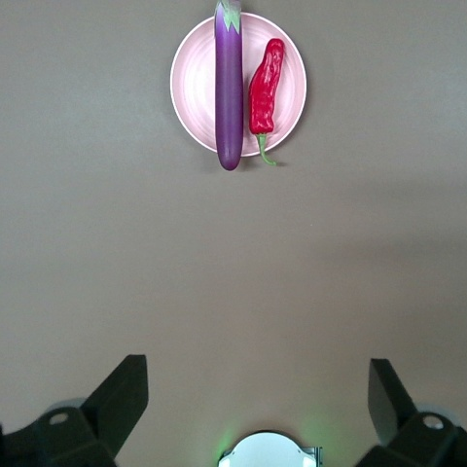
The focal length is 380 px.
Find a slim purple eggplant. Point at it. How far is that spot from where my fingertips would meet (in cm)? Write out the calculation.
Where the fingertips would meet: pixel (258, 380), depth ≈ 16.4 cm
Slim purple eggplant: pixel (228, 39), depth ≈ 50.3 cm
Ahead = object depth - fingertip depth = 50.3 - 16.4 = 33.9 cm
Right of the fingertips ≈ -6.2 cm
Down from the fingertips ≈ -32.8 cm
Straight-line distance = sqrt(ahead^2 + right^2 + down^2) = sqrt(33.9^2 + (-6.2)^2 + (-32.8)^2) = 47.6 cm
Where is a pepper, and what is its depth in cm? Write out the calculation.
Position in the image: (265, 80)
Edges: (260, 152), (269, 41)
Size in pixels = sqrt((269 - 260)^2 + (152 - 41)^2) = 111 px
Actual size ≈ 15.4 cm
Distance = focal length * actual size / size in pixels = 380 * 15.4 / 111 = 52.7 cm
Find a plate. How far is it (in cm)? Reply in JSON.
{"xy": [194, 60], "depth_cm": 55.6}
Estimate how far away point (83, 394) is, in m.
0.703
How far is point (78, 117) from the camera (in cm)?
58.2
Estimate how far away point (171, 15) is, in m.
0.547
